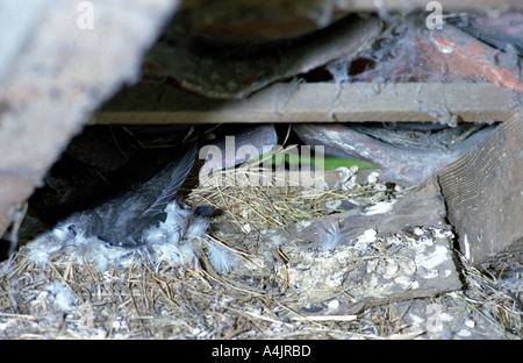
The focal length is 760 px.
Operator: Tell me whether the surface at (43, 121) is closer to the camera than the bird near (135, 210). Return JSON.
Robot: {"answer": true}
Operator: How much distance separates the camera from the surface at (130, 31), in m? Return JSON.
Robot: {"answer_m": 0.518}
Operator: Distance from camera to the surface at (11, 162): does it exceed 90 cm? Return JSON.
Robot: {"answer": false}
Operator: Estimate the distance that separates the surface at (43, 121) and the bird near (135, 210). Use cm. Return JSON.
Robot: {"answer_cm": 22.0}
